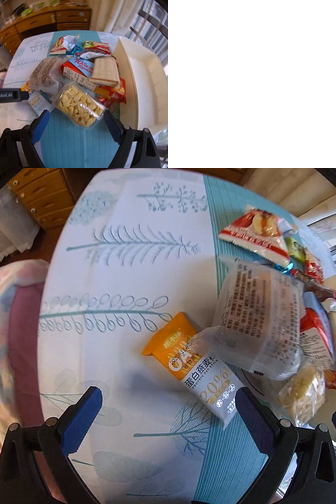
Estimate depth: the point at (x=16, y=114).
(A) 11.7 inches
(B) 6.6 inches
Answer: (B)
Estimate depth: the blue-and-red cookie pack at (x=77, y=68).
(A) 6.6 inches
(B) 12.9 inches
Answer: (A)
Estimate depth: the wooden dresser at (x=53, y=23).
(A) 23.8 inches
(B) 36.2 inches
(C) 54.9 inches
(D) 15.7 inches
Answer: (A)
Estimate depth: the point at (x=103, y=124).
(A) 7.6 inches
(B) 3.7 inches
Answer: (A)
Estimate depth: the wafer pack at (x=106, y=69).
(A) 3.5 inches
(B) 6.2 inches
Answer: (B)
